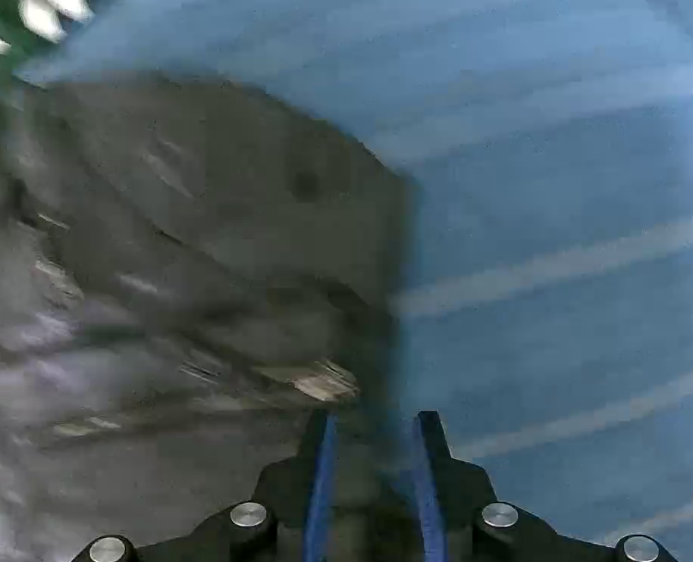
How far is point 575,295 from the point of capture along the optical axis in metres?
0.14

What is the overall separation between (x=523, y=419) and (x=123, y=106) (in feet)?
0.64

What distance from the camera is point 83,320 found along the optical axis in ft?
0.55

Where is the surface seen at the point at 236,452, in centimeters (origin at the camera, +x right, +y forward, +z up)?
(-3.9, 15.4, -6.0)

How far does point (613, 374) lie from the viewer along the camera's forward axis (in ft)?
0.46

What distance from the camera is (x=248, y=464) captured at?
15.2cm

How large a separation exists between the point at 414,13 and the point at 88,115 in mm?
142

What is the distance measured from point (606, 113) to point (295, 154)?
113 mm

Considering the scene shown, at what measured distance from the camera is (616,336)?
0.14 metres

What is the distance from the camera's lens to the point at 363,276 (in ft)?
0.50

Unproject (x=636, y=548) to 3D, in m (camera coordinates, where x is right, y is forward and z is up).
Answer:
(0.048, 0.058, -0.044)

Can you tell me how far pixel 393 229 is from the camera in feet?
0.51

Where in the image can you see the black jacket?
[134, 276]

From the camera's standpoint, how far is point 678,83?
0.14 m
